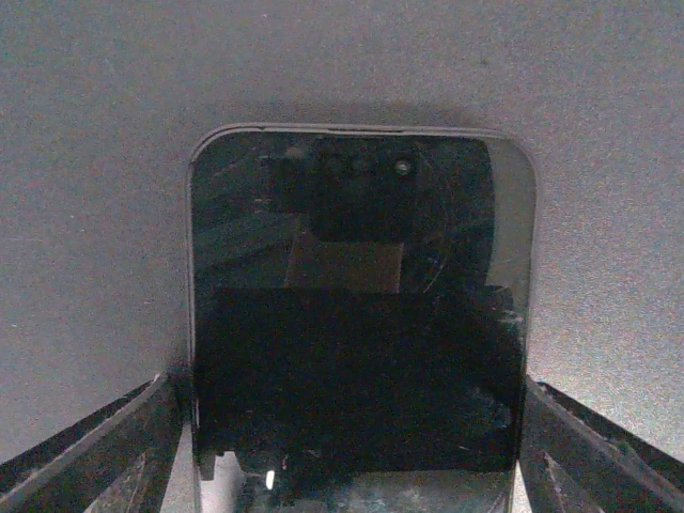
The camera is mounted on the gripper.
The point at column 418, row 347 sits 8.5cm from the camera.
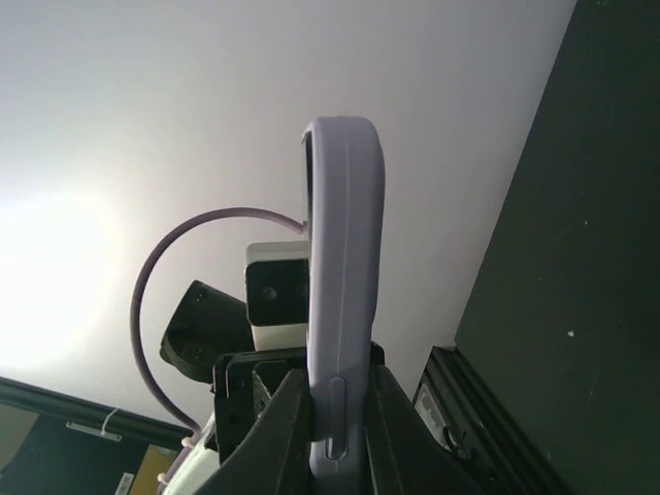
The point at column 455, row 207 sits 67.5cm from the camera.
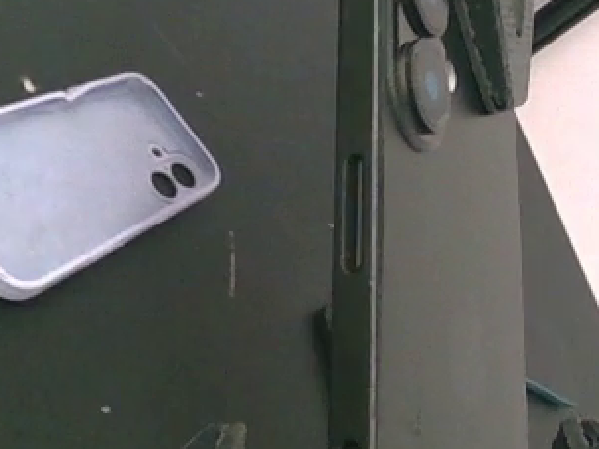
The point at column 513, row 179 sits 17.2cm from the camera.
